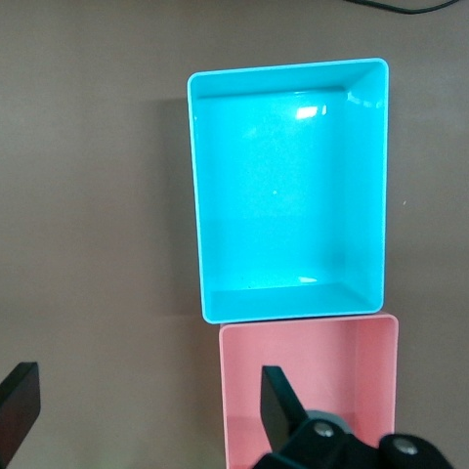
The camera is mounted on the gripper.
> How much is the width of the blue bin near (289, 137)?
Roughly 257 millimetres
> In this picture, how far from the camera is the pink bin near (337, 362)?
Roughly 609 millimetres
